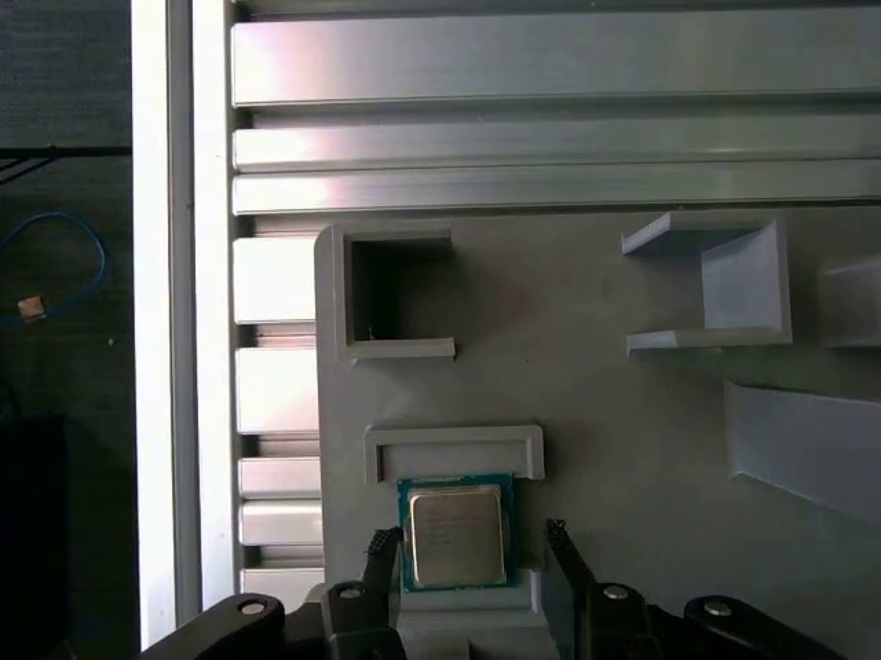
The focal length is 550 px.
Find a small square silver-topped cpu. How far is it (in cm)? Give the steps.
Position in the image: (457, 535)
Endpoints: (453, 487), (459, 586)
Size in pixels = √((459 - 453)² + (586 - 487)²) = 99 px
Real size ≈ 3.2 cm
Depth = focal length · real size / size in pixels = 550 · 3.2 / 99 = 17.8 cm
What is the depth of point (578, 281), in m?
0.190
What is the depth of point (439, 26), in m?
0.198
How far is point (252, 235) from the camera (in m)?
0.201
